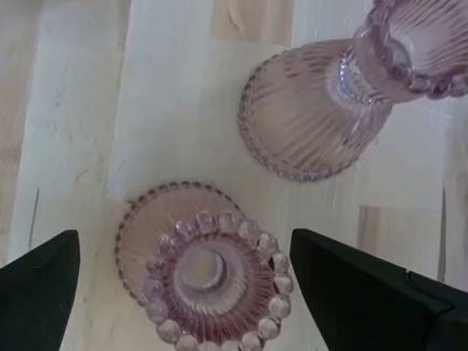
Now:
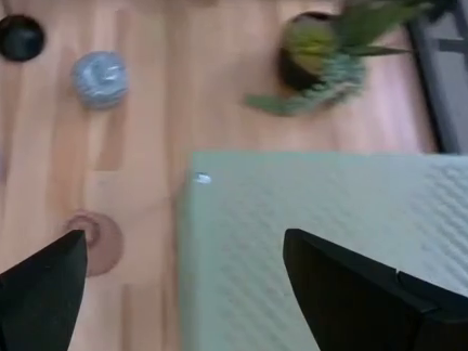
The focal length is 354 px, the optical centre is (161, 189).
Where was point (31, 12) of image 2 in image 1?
out of view
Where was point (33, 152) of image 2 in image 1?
out of view
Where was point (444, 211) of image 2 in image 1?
out of view
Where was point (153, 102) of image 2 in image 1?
out of view
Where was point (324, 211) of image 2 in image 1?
out of view
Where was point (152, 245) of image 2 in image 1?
[427, 133]
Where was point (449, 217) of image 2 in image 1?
out of view
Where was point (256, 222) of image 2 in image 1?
out of view
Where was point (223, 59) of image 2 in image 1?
out of view
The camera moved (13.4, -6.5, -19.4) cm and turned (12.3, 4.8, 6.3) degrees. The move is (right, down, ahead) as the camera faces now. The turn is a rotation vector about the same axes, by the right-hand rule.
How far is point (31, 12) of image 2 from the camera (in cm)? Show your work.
Same point in image 1: out of view, so can't triangulate
Depth ≈ 47.0 cm
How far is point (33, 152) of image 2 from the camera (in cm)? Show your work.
Same point in image 1: out of view, so can't triangulate
Depth ≈ 41.4 cm
